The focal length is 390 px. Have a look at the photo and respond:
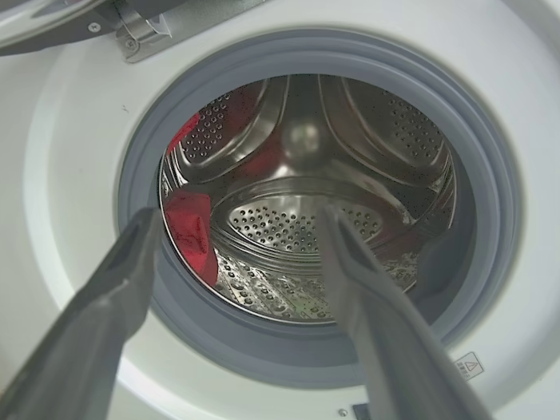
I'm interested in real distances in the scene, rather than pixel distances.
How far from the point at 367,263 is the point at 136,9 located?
0.227 m

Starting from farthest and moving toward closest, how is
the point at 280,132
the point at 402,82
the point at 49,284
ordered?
the point at 280,132
the point at 49,284
the point at 402,82

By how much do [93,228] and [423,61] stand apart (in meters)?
0.320

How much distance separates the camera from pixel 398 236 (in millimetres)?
773

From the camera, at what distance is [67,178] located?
346mm

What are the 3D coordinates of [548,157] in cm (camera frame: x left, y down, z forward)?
(-20.0, -3.9, 30.5)

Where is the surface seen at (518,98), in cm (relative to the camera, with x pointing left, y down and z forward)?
(-17.2, -8.1, 29.1)

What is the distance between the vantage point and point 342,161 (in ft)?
2.349

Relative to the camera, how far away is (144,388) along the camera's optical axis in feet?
1.382

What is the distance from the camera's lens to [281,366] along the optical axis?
16.08 inches

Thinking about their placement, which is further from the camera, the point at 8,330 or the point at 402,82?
the point at 8,330

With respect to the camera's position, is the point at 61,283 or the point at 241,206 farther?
the point at 241,206

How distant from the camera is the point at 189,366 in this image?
42.0cm

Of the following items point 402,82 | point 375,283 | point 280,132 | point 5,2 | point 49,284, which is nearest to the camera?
point 375,283

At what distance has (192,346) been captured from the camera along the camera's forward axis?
0.404 metres

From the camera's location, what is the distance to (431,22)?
0.913 feet

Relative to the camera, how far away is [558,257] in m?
0.333

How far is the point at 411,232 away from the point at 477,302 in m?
0.397

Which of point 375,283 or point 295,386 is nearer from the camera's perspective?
point 375,283

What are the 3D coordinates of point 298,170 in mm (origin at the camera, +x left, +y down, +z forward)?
(-32, -73, 734)

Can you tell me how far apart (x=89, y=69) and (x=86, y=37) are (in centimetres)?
7.3

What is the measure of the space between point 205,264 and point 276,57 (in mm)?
315

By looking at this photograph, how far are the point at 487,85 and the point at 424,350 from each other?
27.9 cm
